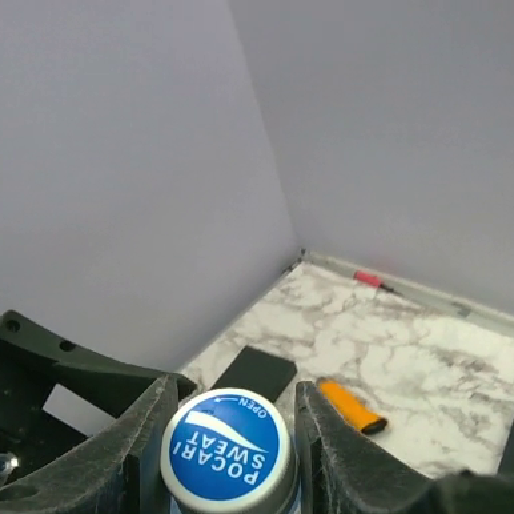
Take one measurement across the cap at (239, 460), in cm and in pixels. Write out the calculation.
True span ≈ 2.8 cm
Edges: (172, 494), (290, 435)
Span in pixels = √((290 - 172)² + (494 - 435)²) = 132 px
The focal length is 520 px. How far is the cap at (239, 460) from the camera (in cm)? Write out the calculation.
Depth = focal length · true span / span in pixels = 520 · 2.8 / 132 = 11.0 cm
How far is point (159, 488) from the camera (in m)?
0.108
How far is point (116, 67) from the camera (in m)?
0.696
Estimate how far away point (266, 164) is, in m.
0.954
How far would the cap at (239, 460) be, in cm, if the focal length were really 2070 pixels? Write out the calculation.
Depth = focal length · true span / span in pixels = 2070 · 2.8 / 132 = 43.9 cm
